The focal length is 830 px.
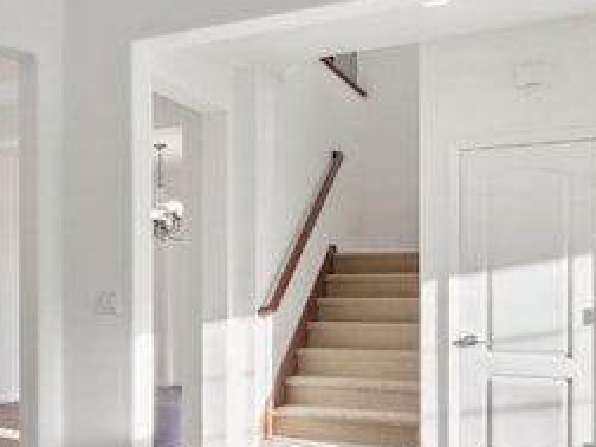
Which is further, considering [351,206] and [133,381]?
[351,206]

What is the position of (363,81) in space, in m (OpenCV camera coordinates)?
(0.60, -1.40, 8.90)

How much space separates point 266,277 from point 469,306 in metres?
1.42

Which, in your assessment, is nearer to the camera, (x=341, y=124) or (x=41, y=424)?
(x=41, y=424)

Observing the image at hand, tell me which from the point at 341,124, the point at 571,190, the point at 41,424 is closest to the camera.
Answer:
the point at 41,424

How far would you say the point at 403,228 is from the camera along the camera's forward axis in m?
8.65

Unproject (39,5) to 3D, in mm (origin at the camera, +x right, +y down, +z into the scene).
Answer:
(-1309, -1099, 4174)

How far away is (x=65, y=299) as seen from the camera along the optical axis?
4151 mm

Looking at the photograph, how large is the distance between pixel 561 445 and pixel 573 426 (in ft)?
0.43

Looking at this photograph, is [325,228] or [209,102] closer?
[209,102]

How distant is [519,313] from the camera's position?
16.8ft

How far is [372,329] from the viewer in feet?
21.0

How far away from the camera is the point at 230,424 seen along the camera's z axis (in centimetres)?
558

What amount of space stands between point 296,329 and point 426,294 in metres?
1.36

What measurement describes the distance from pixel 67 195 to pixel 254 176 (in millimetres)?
1881

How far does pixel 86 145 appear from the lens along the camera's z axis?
4181 millimetres

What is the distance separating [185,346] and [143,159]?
6.53 ft

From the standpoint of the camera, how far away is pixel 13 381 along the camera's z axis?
8549 millimetres

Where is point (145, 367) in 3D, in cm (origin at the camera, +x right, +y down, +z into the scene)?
(-77, 73, 412)

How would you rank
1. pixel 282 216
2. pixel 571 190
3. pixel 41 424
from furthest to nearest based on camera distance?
pixel 282 216 > pixel 571 190 > pixel 41 424

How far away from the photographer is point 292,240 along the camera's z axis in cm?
644

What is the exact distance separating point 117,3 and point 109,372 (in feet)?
6.05

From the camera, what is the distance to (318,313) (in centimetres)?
676
